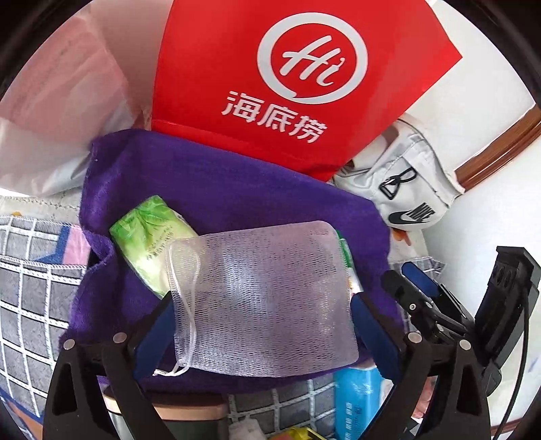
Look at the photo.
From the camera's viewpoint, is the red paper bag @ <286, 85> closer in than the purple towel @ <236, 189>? Yes.
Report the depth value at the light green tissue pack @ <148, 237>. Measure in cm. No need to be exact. Maybe 14 centimetres.
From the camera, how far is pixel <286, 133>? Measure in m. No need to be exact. Depth: 0.18 metres.
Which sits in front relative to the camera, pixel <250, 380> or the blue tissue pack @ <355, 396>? Should be pixel <250, 380>.
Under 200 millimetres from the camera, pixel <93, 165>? Yes.
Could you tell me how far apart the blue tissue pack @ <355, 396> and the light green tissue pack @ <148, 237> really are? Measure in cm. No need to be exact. Somewhere around 24 centimetres.
